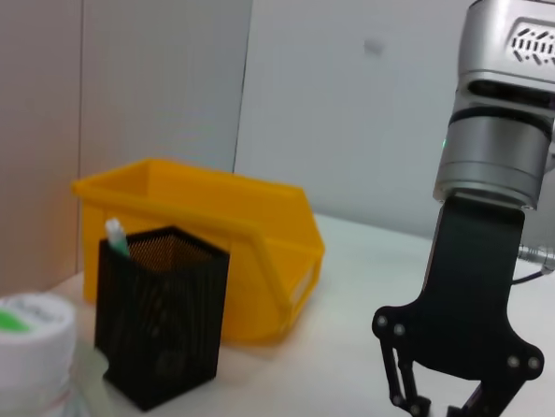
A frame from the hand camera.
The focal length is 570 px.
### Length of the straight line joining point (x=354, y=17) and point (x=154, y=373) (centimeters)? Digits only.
63.7

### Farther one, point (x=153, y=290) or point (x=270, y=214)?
point (x=270, y=214)

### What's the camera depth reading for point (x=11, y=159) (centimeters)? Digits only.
49.1

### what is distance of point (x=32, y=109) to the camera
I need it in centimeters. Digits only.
50.2

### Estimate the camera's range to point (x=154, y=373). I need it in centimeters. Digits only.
41.0

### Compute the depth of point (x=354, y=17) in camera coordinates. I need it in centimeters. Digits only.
85.9

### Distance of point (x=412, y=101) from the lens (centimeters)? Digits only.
87.0

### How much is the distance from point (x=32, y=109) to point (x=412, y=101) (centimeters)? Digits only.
56.4

